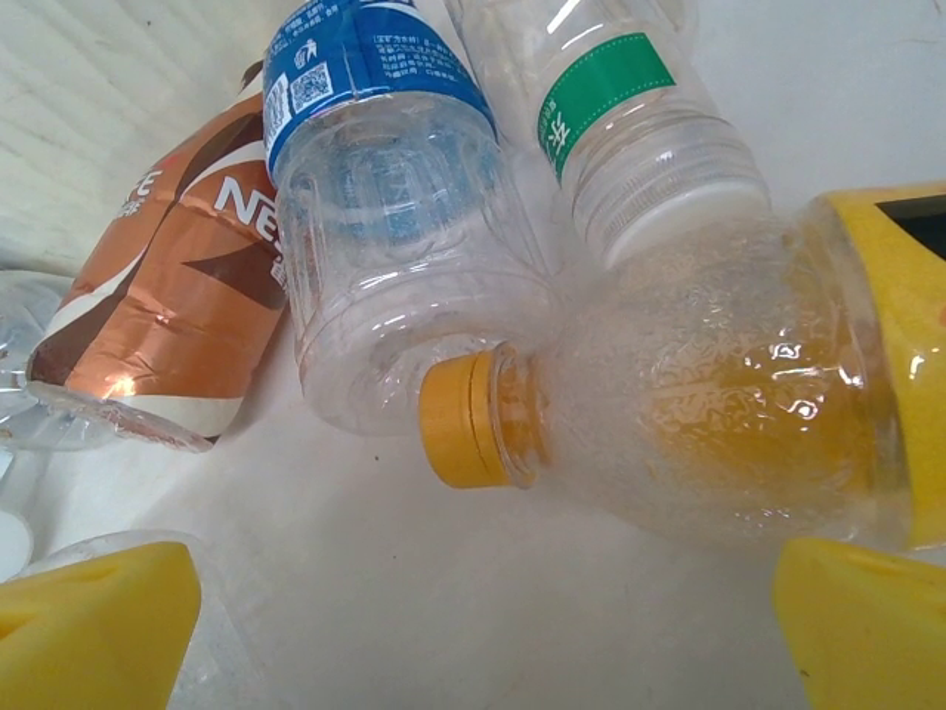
does the gripper need to shift left to line up with the blue label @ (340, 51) -> yes
Estimate how much forward motion is left before the fingertips draw level with the yellow cap @ (461, 444). -> approximately 29 mm
Where does the blue label lie vertically with respect to the gripper's line of approach, according to the wrist camera? -> 78 mm up
How far ahead of the fingertips is the blue label, measured along the gripper's pointing direction? -> approximately 103 mm
left/right + up/down from the tool axis to the yellow cap @ (461, 444) -> 4 mm left / 5 mm up
